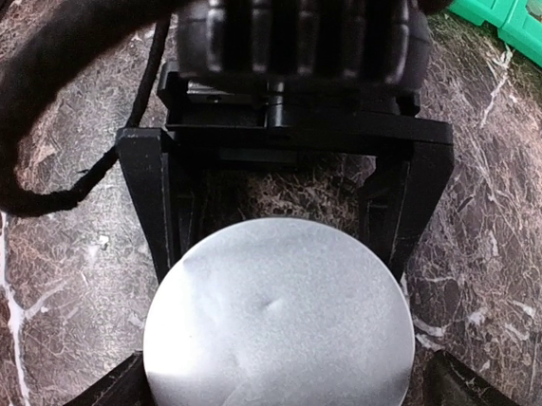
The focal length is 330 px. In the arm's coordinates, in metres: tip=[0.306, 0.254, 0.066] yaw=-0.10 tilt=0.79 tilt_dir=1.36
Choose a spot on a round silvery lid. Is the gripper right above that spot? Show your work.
Round silvery lid: at (280, 332)
Spot straight below the gripper: (290, 374)
Error right in the picture ≈ -0.004 m
Error up in the picture ≈ 0.015 m
Picture right, in the arm's axes = (cos(yaw), sin(yaw)) = (cos(-0.10), sin(-0.10)) = (0.995, -0.100)
Picture up, in the arm's axes = (-sin(yaw), cos(yaw)) = (0.100, 0.995)
Move = error right × picture right + error up × picture up = -0.004 × (0.995, -0.100) + 0.015 × (0.100, 0.995) = (-0.002, 0.015) m
Target = tip + move = (0.306, 0.254) + (-0.002, 0.015) = (0.304, 0.269) m
Length of the move = √((-0.002)² + 0.015²) = 0.015 m
Lined up (within 0.02 m)? 0.015 < 0.02, so yes
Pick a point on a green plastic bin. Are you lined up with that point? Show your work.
Green plastic bin: at (482, 2)
Spot straight below the gripper: (290, 374)
Error right in the picture ≈ 0.168 m
Error up in the picture ≈ 0.253 m
Picture right, in the arm's axes = (cos(yaw), sin(yaw)) = (cos(-0.10), sin(-0.10)) = (0.995, -0.100)
Picture up, in the arm's axes = (-sin(yaw), cos(yaw)) = (0.100, 0.995)
Move = error right × picture right + error up × picture up = 0.168 × (0.995, -0.100) + 0.253 × (0.100, 0.995) = (0.192, 0.235) m
Target = tip + move = (0.306, 0.254) + (0.192, 0.235) = (0.498, 0.489) m
Length of the move = √(0.192² + 0.235²) = 0.303 m
Lined up (within 0.02 m)? 0.303 ≥ 0.02, so no
